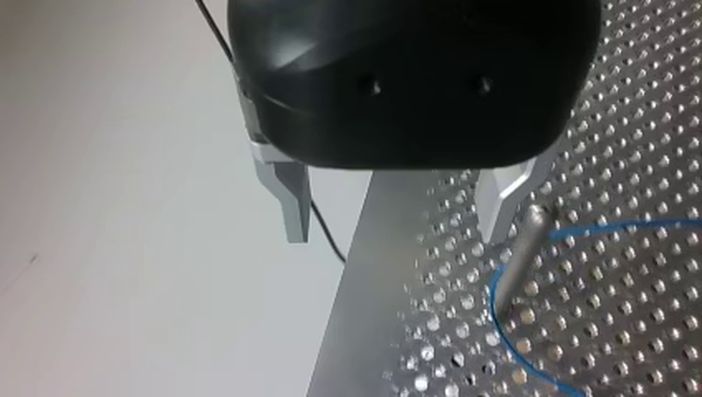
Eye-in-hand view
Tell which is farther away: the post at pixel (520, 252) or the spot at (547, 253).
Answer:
spot at (547, 253)
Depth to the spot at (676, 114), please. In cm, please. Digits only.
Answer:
39.5
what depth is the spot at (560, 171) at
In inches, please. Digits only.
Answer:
15.2
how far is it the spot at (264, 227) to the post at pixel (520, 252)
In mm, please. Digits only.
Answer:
222
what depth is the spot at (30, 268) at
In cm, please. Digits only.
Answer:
41.0
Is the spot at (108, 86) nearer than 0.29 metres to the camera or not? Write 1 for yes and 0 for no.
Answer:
0
